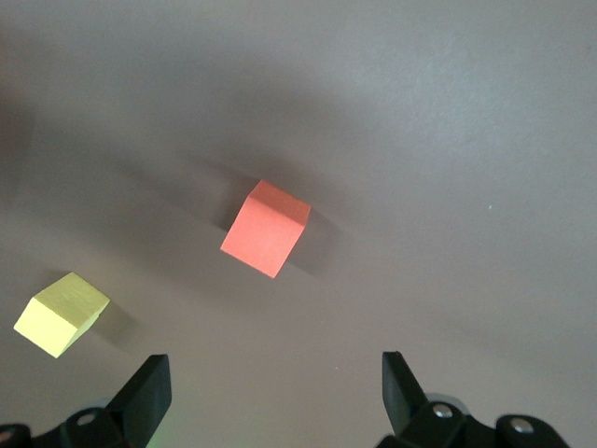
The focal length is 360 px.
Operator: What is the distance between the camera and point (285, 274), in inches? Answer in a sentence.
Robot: In camera coordinates, point (285, 274) has a depth of 16.1 inches.
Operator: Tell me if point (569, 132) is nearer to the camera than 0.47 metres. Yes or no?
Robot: Yes.
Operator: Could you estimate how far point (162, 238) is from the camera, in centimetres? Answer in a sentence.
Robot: From where the picture was taken, point (162, 238) is about 41.3 centimetres away.
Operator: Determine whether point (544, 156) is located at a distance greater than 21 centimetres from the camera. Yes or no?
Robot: Yes.
